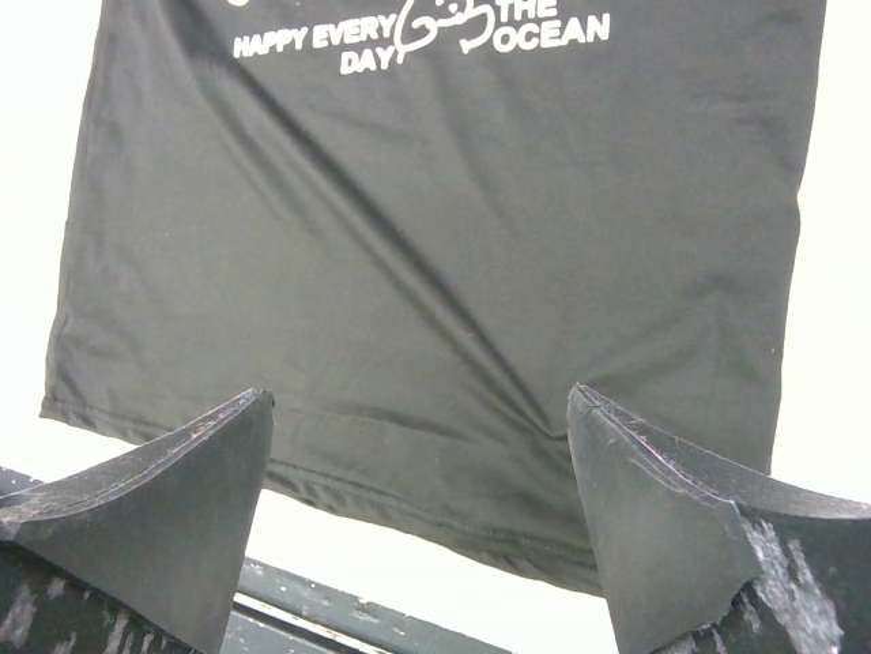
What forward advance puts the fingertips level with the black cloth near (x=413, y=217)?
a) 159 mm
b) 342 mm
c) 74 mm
a
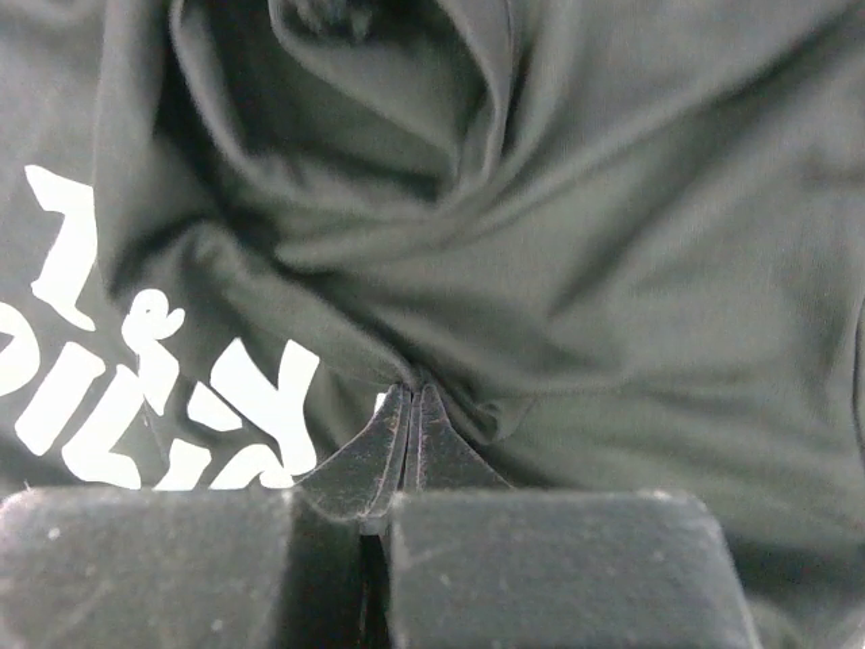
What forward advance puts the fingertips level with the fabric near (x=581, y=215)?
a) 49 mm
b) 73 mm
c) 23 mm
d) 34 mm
c
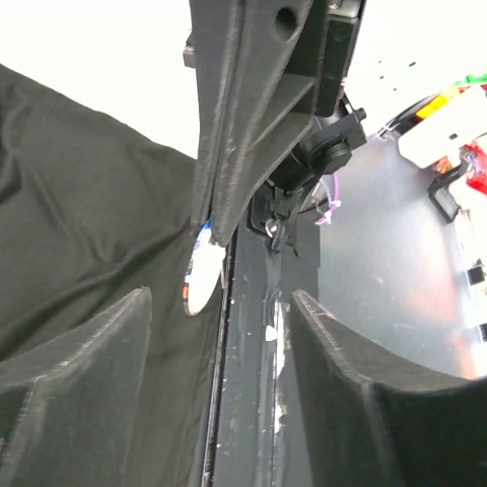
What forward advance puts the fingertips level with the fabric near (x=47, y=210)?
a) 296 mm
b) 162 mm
b
